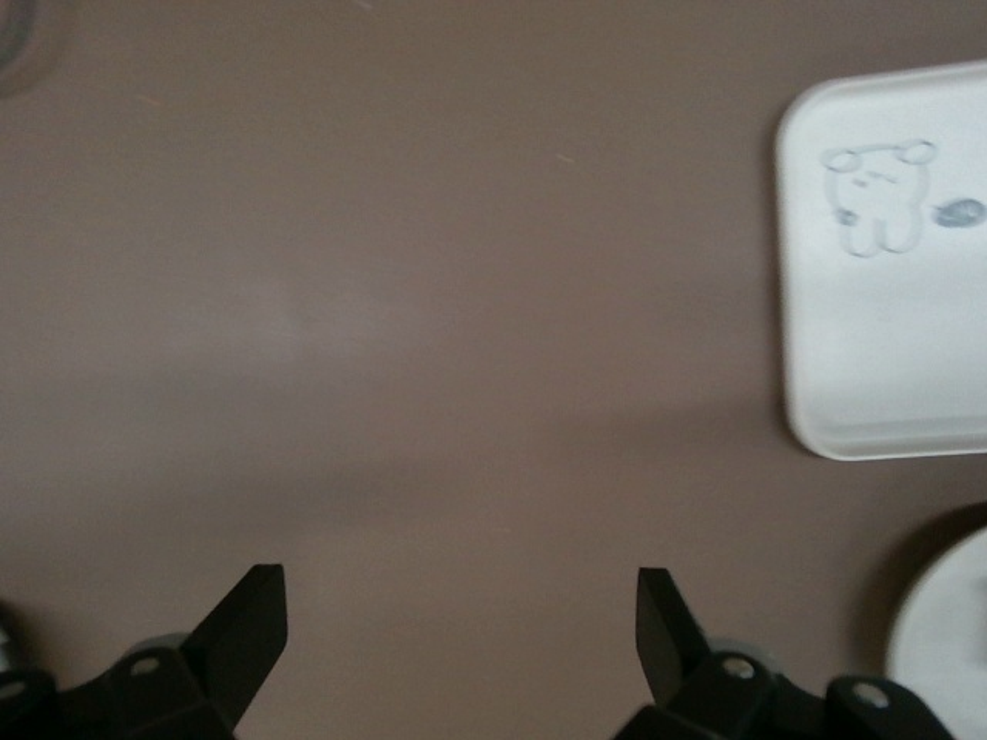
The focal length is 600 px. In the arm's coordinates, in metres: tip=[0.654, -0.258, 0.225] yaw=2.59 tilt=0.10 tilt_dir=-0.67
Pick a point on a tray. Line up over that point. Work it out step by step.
Tray: pixel (882, 153)
Going straight down, the gripper lands at: (519, 445)
Gap right in the picture ≈ 0.215 m
Gap up in the picture ≈ 0.171 m
Picture right, in the arm's axes = (cos(yaw), sin(yaw)) = (cos(2.59), sin(2.59)) = (-0.852, 0.524)
Picture up, in the arm's axes = (-sin(yaw), cos(yaw)) = (-0.524, -0.852)
Move = gap right * picture right + gap up * picture up = 0.215 * (-0.852, 0.524) + 0.171 * (-0.524, -0.852) = (-0.273, -0.033) m
New position = tip + move = (0.654, -0.258) + (-0.273, -0.033) = (0.381, -0.291) m
Length of the move = sqrt((-0.273)^2 + (-0.033)^2) = 0.275 m
Lined up before the move (within 0.02 m)? 0.275 >= 0.02, so no
